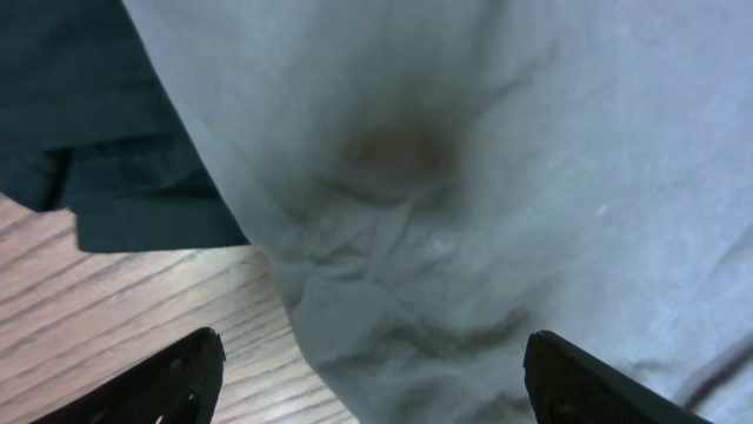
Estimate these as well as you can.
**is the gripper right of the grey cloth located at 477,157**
no

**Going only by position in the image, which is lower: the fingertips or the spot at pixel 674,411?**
the spot at pixel 674,411

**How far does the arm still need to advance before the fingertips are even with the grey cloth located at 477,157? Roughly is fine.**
about 5 centimeters

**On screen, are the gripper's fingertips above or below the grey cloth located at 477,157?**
below

